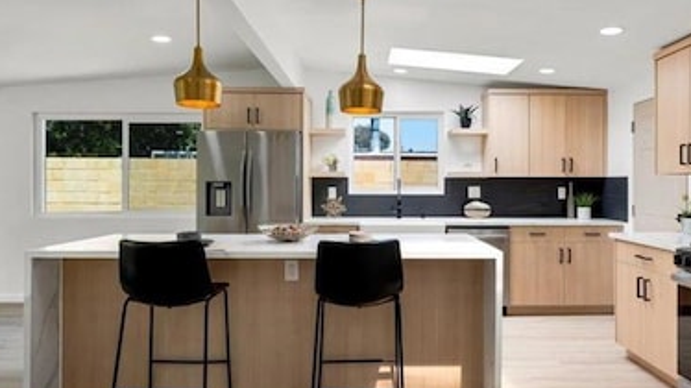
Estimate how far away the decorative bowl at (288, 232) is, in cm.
335.7
